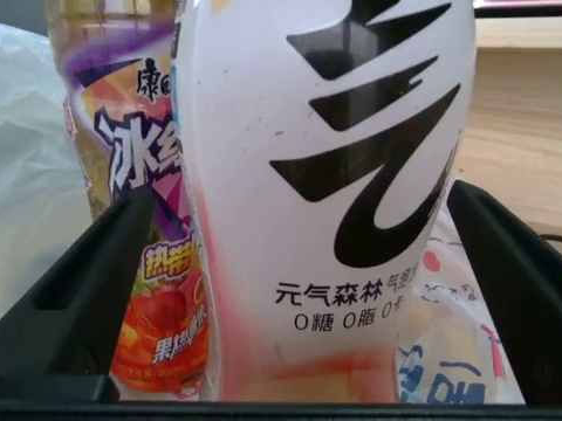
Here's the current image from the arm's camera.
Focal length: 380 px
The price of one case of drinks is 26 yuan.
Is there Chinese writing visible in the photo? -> Yes, there is.
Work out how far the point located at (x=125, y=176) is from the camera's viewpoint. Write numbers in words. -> fourteen centimetres
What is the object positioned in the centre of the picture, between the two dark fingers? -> It is a bottle of Genki Forest (元气森林) sparkling water with a white label.
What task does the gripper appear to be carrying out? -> The gripper appears to be grasping or preparing to grasp a beverage container.
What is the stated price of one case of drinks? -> The stated price of one case of drinks is 26 yuan.
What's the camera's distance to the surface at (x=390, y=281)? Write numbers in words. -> eight centimetres
